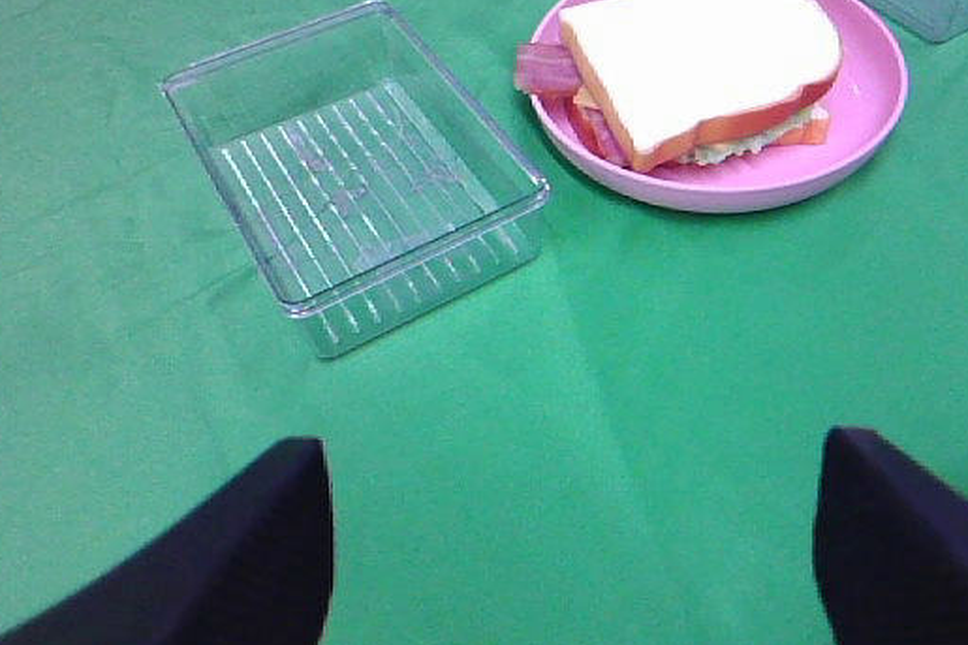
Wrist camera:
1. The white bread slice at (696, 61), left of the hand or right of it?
right
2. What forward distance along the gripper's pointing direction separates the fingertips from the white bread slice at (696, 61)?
39 cm
